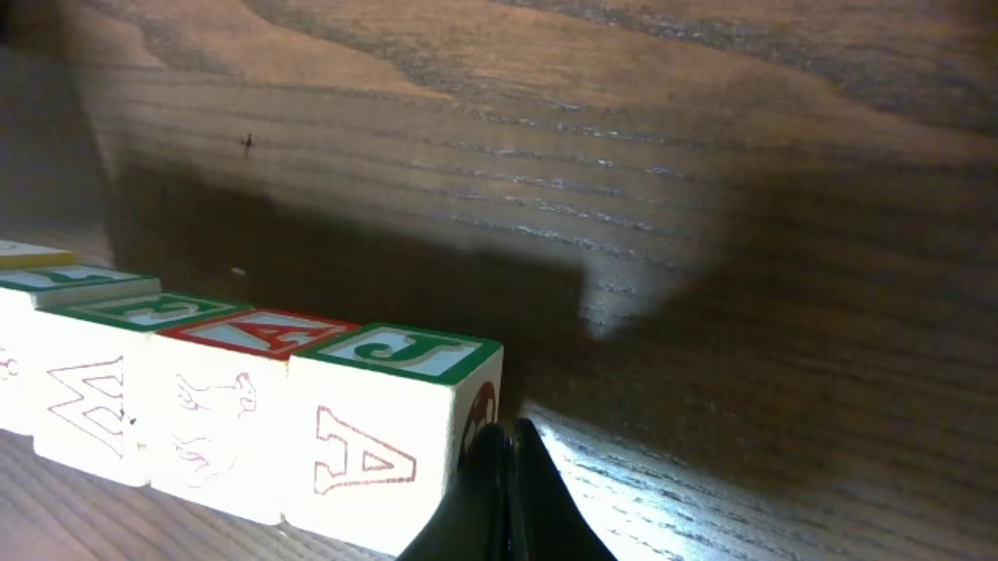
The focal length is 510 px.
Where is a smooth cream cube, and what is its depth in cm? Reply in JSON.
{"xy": [88, 359], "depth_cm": 9.8}
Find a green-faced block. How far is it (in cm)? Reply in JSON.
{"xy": [434, 357], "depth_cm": 9.0}
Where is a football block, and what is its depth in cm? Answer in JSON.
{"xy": [393, 388], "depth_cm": 7.8}
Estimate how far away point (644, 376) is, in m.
0.098
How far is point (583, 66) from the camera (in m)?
0.098
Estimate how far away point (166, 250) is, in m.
0.153
